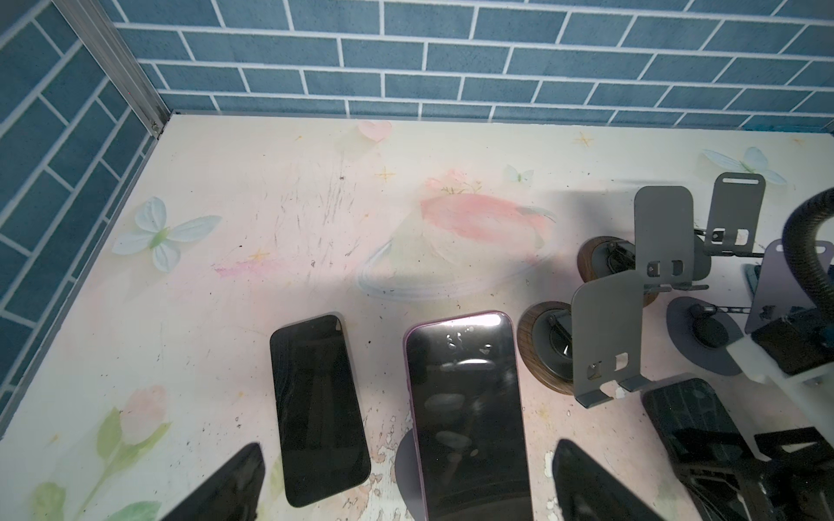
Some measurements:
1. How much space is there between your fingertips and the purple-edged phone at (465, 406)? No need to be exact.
0.10m
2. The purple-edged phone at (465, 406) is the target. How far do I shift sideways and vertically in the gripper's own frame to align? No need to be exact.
right by 0.04m and down by 0.06m
